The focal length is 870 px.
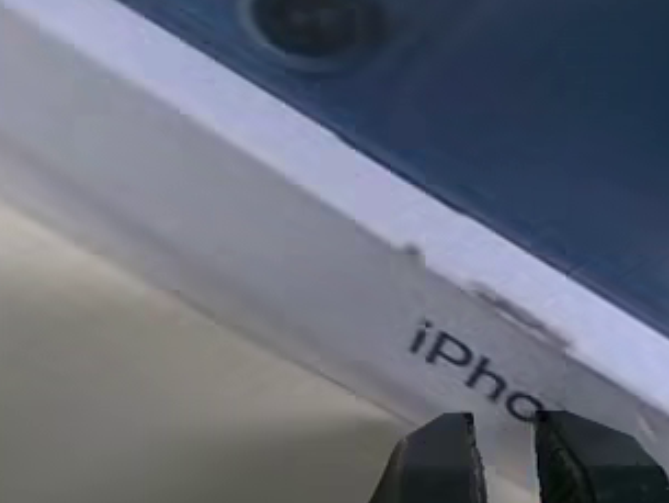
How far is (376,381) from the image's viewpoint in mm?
107

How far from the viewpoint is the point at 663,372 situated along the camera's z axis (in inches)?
3.30

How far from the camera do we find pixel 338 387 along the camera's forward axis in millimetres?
115

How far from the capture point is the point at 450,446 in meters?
0.079

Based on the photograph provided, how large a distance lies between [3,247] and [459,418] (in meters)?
0.070

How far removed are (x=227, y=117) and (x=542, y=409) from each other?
4.6cm

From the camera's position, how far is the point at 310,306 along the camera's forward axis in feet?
0.342

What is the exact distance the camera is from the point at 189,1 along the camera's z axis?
0.101 metres

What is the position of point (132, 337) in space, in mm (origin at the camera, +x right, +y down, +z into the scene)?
(-27, 12, 118)

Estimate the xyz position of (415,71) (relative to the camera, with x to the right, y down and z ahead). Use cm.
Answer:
(0.9, -2.0, 10.1)

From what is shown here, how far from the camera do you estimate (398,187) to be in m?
0.092

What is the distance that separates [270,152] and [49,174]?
0.036 m

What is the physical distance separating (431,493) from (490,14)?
0.062 meters

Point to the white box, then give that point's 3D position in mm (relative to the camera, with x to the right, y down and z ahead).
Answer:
(275,253), at (-7, 0, 101)

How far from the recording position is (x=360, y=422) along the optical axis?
0.113 m

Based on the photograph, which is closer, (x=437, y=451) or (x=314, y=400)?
(x=437, y=451)
